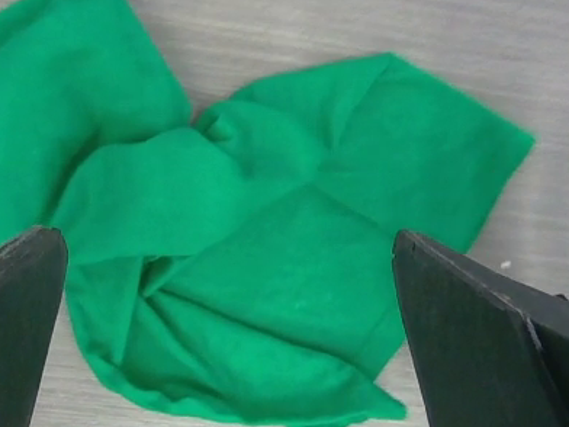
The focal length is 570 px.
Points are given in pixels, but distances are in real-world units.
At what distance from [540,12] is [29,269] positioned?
0.429m

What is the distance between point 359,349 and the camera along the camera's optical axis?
0.410 metres

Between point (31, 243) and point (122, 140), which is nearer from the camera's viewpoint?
point (31, 243)

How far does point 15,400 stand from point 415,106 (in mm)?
344

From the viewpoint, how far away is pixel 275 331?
0.399 metres

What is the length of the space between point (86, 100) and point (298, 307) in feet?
0.645

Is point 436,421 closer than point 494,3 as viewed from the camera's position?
Yes

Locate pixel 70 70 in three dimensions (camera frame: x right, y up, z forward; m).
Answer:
(-0.128, 0.085, 0.327)

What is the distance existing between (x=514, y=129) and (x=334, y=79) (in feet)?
0.444

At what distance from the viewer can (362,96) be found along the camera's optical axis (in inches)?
15.63

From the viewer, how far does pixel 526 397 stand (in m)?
0.088

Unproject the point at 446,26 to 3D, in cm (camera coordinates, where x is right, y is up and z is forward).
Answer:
(11.8, 13.7, 41.9)

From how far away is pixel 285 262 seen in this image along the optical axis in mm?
398

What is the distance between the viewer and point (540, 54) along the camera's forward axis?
43.2 centimetres

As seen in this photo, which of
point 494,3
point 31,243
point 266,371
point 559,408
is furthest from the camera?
point 494,3

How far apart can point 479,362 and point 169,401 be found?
0.304 metres

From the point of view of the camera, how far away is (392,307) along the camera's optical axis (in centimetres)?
41.3

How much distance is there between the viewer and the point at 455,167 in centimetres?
41.2

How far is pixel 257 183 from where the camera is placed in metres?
0.353

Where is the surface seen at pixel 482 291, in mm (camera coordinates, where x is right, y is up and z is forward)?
(35, -13, 104)

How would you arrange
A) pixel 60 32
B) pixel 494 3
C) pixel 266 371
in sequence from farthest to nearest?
pixel 494 3 > pixel 266 371 > pixel 60 32

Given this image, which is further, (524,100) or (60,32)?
(524,100)

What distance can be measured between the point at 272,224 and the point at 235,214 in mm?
59
